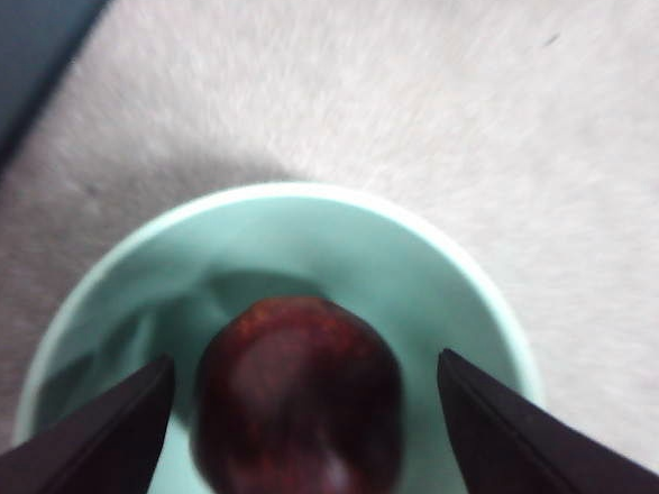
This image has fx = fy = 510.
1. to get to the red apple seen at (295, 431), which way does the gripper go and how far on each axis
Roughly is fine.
Left: 0.00 metres; down: 0.00 metres; back: 0.02 metres.
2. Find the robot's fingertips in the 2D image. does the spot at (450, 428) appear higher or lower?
Lower.
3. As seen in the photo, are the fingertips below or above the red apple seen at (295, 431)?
Above.
